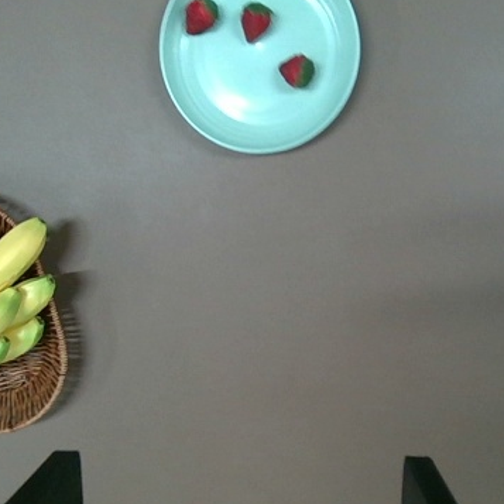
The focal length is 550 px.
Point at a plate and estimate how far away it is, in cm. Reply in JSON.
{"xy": [223, 81], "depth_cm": 56.4}
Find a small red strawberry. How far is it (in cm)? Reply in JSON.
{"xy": [254, 14], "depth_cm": 52.7}
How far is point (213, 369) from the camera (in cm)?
62.9
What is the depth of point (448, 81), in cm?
55.9
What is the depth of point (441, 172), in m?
0.576
